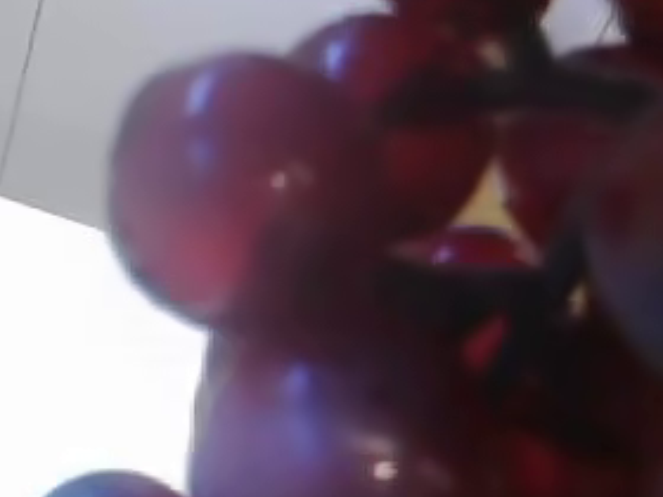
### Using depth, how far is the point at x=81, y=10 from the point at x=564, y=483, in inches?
Looks like 42.6 in.

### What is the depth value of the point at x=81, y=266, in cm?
64.9 cm.

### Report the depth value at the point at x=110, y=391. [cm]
Around 57.0 cm.

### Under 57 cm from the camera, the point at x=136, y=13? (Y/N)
N

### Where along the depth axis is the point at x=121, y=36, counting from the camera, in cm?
It's about 113.6 cm away.

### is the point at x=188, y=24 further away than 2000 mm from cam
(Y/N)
N

